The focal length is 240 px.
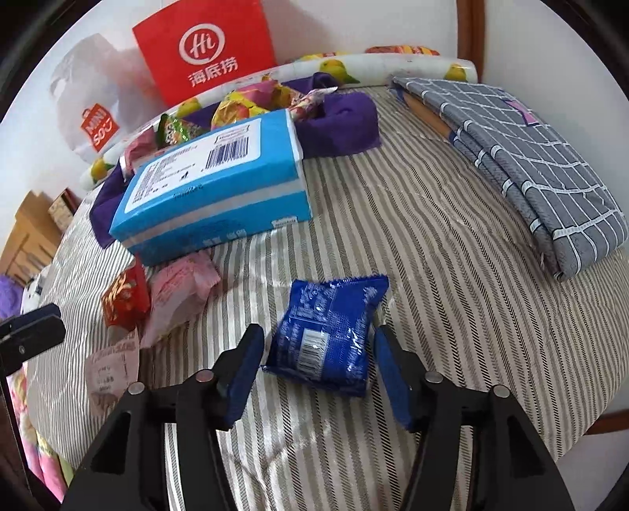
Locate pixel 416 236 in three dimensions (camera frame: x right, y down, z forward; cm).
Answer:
(6.5, -2.1, 15.4)

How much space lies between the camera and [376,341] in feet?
0.369

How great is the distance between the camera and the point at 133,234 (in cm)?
14.3

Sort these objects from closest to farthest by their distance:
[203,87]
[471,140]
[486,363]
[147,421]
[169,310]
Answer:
1. [147,421]
2. [486,363]
3. [169,310]
4. [471,140]
5. [203,87]

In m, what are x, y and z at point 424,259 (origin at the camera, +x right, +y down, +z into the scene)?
(0.066, -0.005, 0.144)

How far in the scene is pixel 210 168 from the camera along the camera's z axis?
0.441 ft

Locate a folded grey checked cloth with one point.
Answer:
[530, 165]

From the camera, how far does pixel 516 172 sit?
131mm

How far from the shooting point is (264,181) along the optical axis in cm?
13.7

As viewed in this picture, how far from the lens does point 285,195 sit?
0.490 ft

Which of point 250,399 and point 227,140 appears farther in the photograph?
point 227,140

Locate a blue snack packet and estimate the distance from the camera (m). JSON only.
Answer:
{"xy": [328, 332], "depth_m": 0.112}

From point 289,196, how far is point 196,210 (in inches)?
2.51

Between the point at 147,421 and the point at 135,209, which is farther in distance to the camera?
the point at 135,209

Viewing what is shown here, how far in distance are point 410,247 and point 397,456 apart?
125 millimetres

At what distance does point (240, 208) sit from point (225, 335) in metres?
0.082

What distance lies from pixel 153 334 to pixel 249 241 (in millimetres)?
97

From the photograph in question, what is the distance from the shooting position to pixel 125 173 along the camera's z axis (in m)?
0.234

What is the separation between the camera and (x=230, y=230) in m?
0.166
